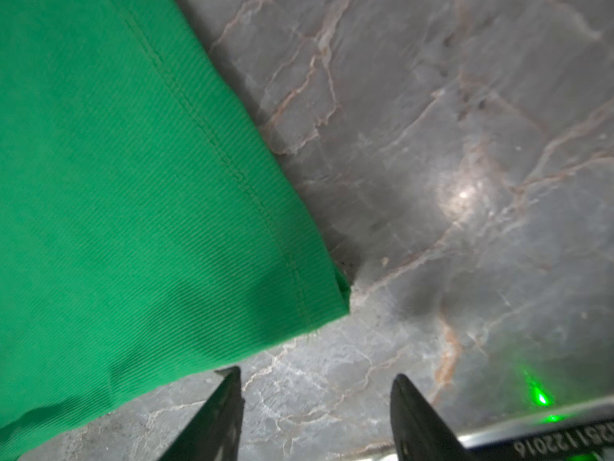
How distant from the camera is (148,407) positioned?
0.176 meters

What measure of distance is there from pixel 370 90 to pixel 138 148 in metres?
0.090

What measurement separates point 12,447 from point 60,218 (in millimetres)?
201

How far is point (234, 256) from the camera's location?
0.387 feet

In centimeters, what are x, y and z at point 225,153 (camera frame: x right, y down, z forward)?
(-3.0, -2.7, 10.3)

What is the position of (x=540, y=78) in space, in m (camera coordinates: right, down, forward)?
(0.069, -0.042, 0.076)

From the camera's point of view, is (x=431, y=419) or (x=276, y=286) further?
(x=276, y=286)

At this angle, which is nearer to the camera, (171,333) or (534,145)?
(534,145)

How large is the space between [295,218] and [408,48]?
64mm

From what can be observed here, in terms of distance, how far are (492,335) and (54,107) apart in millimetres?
197

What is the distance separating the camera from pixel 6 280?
15.0 centimetres

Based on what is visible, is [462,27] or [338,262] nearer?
[462,27]

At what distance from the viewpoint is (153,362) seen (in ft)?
0.469

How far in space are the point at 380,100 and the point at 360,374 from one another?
0.377 feet

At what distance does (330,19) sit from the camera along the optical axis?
8.2 centimetres

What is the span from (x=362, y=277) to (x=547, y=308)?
0.072 metres

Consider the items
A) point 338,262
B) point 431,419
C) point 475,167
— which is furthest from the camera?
point 338,262

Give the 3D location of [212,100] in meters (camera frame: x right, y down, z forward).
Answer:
(-0.033, -0.043, 0.097)

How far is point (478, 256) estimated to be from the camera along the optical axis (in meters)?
0.099

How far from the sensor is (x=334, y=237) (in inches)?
4.27

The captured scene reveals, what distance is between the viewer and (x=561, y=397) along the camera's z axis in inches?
4.42

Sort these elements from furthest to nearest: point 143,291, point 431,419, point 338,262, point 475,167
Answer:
point 143,291
point 338,262
point 475,167
point 431,419

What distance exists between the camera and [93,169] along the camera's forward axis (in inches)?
4.57
